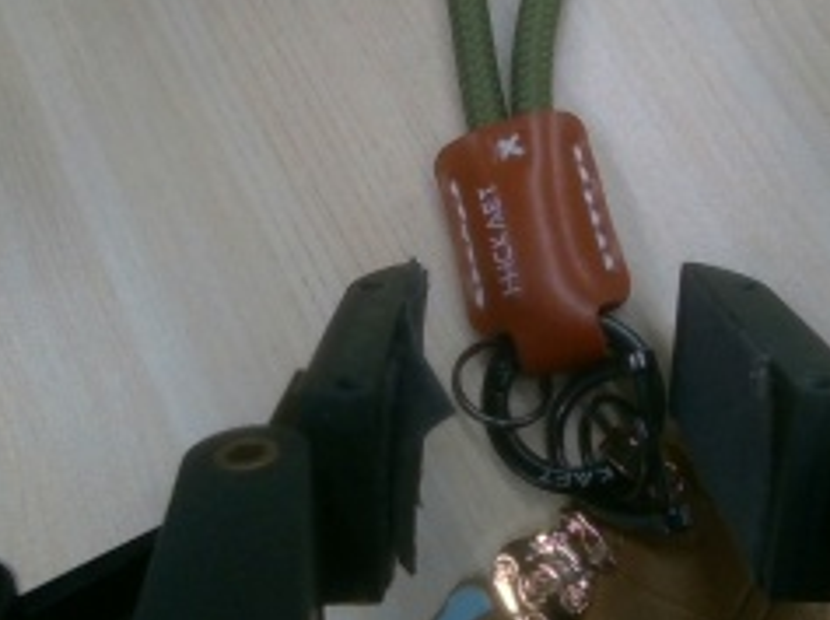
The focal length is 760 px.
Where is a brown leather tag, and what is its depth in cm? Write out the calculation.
Location: (537, 250)
Edge pixels: (498, 122), (570, 368)
Size in the image = sqrt((570 - 498)^2 + (368 - 122)^2) = 256 px
Real size ≈ 3.9 cm
Distance = focal length * real size / size in the image = 760 * 3.9 / 256 = 11.6 cm
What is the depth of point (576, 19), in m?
0.14
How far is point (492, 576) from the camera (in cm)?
11.3
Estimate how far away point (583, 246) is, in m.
0.11
